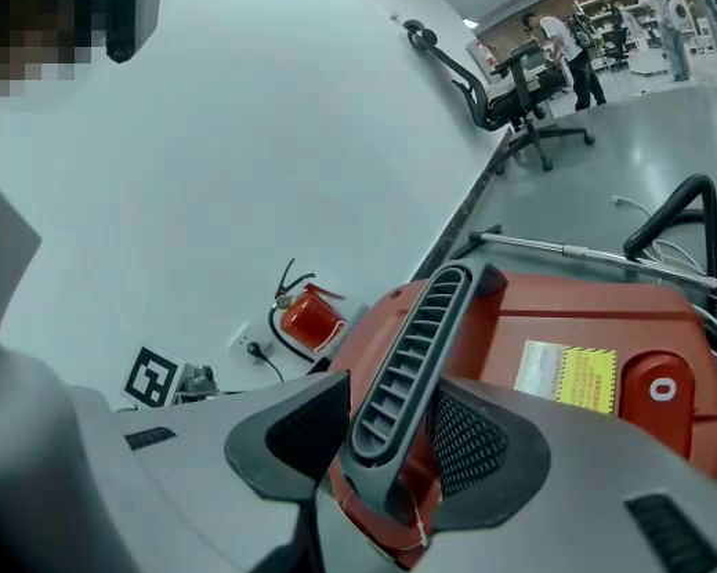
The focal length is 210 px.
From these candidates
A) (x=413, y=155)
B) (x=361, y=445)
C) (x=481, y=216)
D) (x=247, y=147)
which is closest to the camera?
(x=361, y=445)

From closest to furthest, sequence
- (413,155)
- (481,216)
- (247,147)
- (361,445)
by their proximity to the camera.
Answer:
(361,445)
(247,147)
(413,155)
(481,216)

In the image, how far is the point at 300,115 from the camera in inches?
22.70

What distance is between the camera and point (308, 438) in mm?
78

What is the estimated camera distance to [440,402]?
0.087 meters

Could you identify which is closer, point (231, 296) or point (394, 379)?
point (394, 379)

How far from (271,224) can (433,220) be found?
0.677 meters

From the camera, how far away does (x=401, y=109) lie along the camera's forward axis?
77.3 cm

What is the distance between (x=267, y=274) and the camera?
57.9 centimetres

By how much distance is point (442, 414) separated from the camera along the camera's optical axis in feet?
0.276

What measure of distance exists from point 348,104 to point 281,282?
722 mm

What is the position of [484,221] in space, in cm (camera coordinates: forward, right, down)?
(89.8, 62.4, -32.3)

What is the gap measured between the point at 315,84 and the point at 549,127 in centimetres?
139.4

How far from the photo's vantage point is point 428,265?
2.817 ft

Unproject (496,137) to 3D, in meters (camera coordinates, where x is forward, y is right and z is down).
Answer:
(1.251, 1.115, -1.239)

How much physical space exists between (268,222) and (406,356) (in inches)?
23.23

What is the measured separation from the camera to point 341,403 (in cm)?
9.7

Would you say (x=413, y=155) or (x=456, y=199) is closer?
(x=413, y=155)

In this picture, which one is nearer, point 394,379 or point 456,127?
point 394,379

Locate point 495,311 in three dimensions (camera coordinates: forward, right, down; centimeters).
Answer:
(12.4, 9.2, 1.8)

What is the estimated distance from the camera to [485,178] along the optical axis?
110.6 centimetres

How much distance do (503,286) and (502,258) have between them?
68.9 centimetres

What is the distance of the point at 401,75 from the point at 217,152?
3.222 feet
